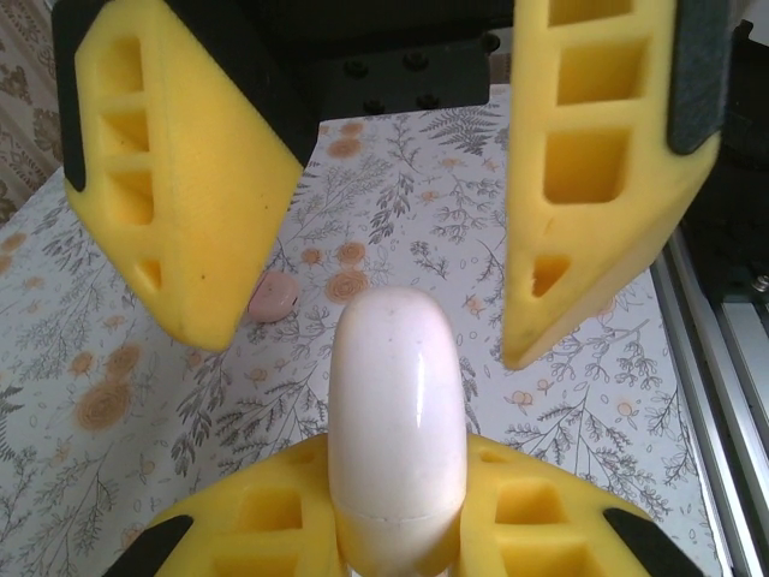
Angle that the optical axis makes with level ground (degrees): 50
